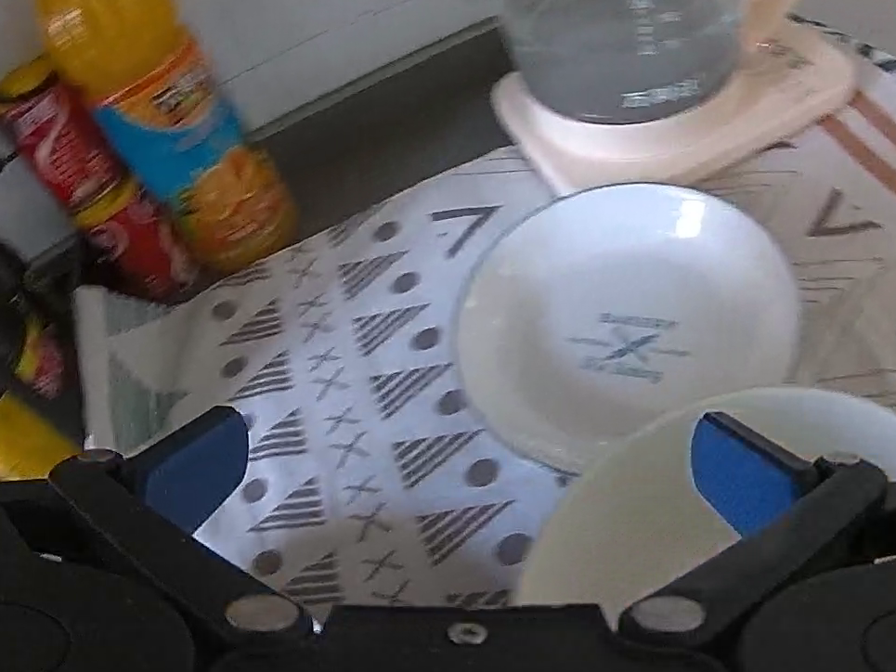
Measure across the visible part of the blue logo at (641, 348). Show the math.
Real size ≈ 6.6 cm
Edges: (566, 339), (690, 355)
Size in pixels = √((690 - 566)² + (355 - 339)²) = 125 px
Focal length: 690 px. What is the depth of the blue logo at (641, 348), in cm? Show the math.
Depth = focal length × real size / size in pixels = 690 × 6.6 / 125 = 36.4 cm
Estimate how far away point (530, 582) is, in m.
0.18
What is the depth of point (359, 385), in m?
0.38
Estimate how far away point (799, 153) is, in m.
0.40
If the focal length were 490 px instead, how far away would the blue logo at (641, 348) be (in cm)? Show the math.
Depth = focal length × real size / size in pixels = 490 × 6.6 / 125 = 25.9 cm
